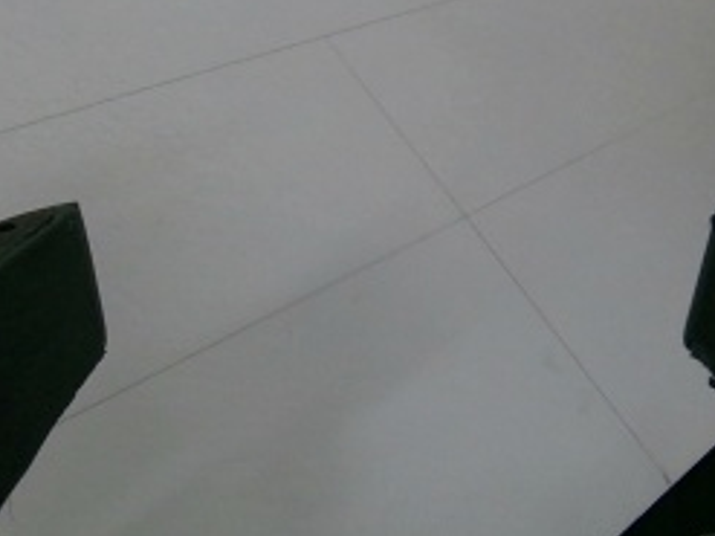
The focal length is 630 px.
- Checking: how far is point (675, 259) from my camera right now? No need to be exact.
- 24 centimetres
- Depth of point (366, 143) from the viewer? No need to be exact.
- 23 centimetres
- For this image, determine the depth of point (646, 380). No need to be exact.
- 21 centimetres
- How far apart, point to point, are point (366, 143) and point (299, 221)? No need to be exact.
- 4 centimetres
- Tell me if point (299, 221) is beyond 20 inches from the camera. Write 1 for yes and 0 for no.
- 0
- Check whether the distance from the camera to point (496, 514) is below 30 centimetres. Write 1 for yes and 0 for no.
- 1
